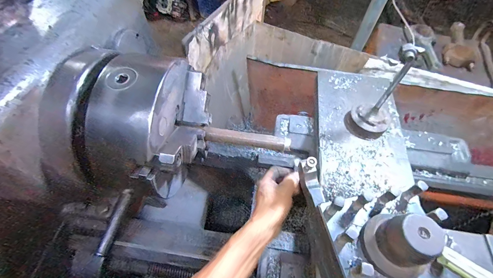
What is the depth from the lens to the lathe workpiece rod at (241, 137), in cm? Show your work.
Edge pixels: (205, 133), (289, 145)
Physical size parallel to the image plane ~ 13.9 cm
Size in the image = sqrt((289 - 205)**2 + (145 - 133)**2) = 85 px
Focal length ~ 250 px
Depth = focal length * physical size / size in the image = 250 * 13.9 / 85 = 40.9 cm
